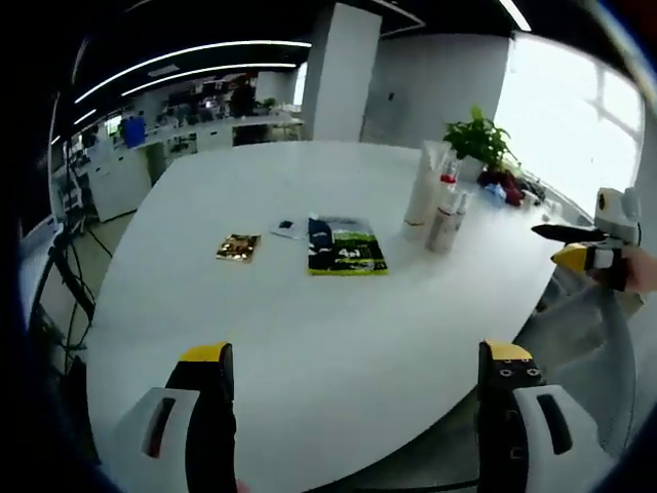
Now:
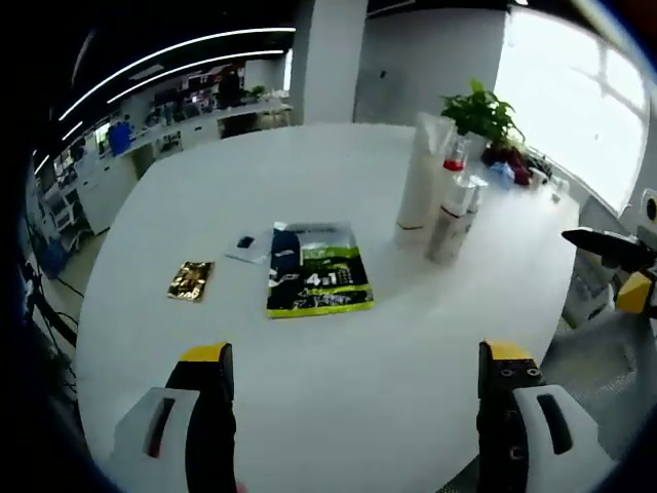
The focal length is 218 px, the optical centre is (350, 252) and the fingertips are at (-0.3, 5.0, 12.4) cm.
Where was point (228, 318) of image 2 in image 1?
[276, 276]
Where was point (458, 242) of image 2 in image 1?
[450, 237]
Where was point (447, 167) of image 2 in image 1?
[443, 180]
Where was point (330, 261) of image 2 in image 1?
[355, 242]
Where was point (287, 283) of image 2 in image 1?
[324, 253]
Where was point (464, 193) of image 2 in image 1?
[455, 198]
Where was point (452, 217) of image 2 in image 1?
[445, 215]
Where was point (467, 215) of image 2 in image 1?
[457, 215]
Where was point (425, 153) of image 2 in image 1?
[427, 170]
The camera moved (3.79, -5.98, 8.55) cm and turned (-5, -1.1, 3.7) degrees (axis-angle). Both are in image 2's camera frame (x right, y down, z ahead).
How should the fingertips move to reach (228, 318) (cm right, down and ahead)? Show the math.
Same point in image 1: (276, 276)
Lens distortion: too large to triangulate
Estimated depth ≈ 20.1 cm
Right of the camera ≈ -13.2 cm
Down from the camera ≈ 7.2 cm
Offset = (right, down, depth) - fingertips = (-13.2, 7.2, 20.1) - (-0.3, 5.0, 12.4) = (-12.9, 2.2, 7.7) cm
Is that point where the fingertips would close? no
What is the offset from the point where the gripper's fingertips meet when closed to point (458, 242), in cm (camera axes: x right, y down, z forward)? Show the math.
Same point in image 1: (450, 237)
Lens distortion: too large to triangulate
Estimated depth ≈ 28.2 cm
Right of the camera ≈ 15.3 cm
Down from the camera ≈ -1.4 cm
Offset = (right, down, depth) - fingertips = (15.3, -1.4, 28.2) - (-0.3, 5.0, 12.4) = (15.6, -6.4, 15.8) cm
Is that point where the fingertips would close? no
